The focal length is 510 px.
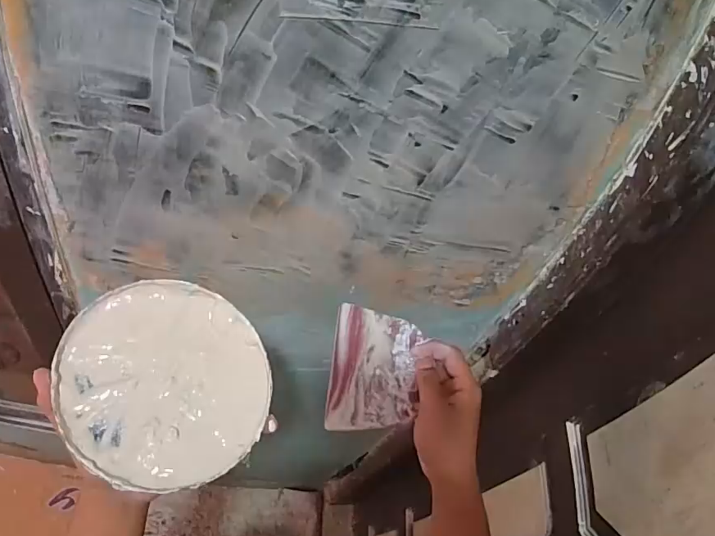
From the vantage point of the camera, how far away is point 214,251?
531mm

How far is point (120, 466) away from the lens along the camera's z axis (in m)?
0.287

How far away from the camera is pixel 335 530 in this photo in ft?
4.458

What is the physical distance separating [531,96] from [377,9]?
0.511ft

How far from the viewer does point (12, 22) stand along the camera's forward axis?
28.5cm

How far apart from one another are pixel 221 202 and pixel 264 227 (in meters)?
0.054

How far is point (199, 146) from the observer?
1.371 feet

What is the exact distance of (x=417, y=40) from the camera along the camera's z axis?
1.164 feet

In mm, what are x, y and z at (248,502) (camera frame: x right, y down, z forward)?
(-308, 732, 1421)

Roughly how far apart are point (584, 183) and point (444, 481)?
324 millimetres

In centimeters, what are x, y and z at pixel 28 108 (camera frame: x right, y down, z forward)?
(-27.4, -14.5, 35.1)

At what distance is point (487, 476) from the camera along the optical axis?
797 mm

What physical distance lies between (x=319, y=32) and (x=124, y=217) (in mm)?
281

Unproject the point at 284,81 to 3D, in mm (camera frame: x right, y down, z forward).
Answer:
(-51, -146, 374)

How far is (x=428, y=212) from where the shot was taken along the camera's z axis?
0.505 meters

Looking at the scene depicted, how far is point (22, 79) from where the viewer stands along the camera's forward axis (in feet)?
1.072

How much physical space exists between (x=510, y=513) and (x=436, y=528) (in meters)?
0.339

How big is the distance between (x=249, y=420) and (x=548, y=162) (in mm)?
362
